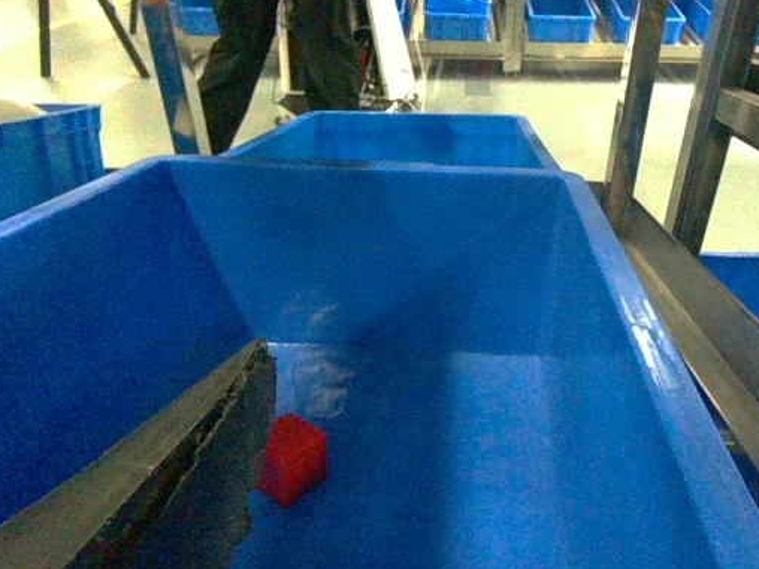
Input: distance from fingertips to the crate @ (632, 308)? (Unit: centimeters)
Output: approx. 18.3 centimeters
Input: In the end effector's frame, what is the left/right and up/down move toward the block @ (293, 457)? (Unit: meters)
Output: 0.118 meters left, 0.229 meters down
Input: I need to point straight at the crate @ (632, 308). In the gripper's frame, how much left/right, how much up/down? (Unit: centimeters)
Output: 6.3 centimeters right, 9.7 centimeters down
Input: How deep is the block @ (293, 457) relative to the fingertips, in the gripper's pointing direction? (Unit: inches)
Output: approx. 6.5 inches
